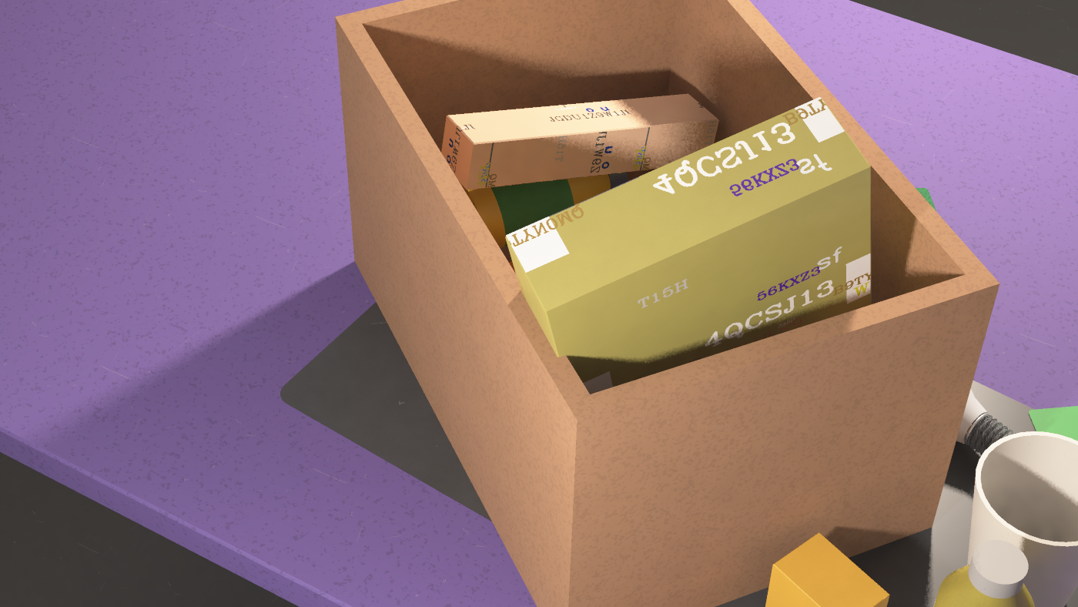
From the camera's point of view, is pixel (21, 21) or pixel (560, 510) farther away?
(A) pixel (21, 21)
(B) pixel (560, 510)
A
closer to camera: pixel (577, 148) or the box seen at (704, 251)?
(A) the box seen at (704, 251)
(B) pixel (577, 148)
A
In terms of distance to the camera, which is greater: pixel (614, 80) or pixel (775, 22)?
(A) pixel (614, 80)
(B) pixel (775, 22)
B
Tell me the distance from the viewpoint to pixel (688, 81).
(A) 4.2 ft
(B) 8.8 ft
A
Camera distance of pixel (344, 177)?
(A) 4.5 ft
(B) 7.5 ft
(C) 2.7 ft
(D) 12.6 ft
A
Taking depth into account, what's the distance between pixel (344, 177) and the box seen at (704, 251)?
(A) 7.9 ft
(B) 3.7 ft
(C) 1.7 ft
C
